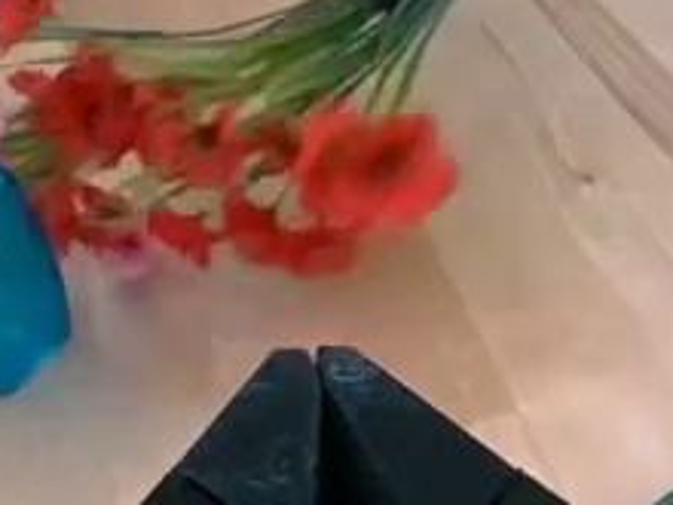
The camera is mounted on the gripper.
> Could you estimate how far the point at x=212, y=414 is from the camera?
369 millimeters
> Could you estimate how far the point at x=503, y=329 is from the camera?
364 millimeters
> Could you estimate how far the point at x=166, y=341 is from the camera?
399 millimeters
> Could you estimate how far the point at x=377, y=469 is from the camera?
80 millimeters
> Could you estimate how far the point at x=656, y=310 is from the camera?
354 millimeters
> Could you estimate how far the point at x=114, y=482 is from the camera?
358 millimeters
